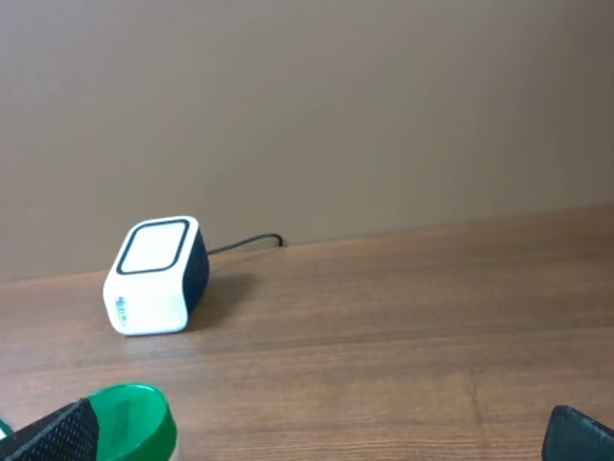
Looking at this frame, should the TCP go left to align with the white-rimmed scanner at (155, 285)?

yes

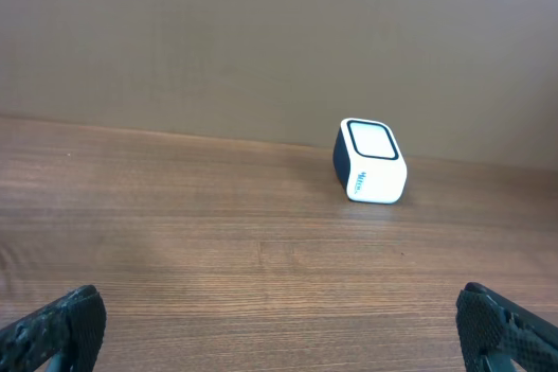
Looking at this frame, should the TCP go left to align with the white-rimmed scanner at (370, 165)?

no

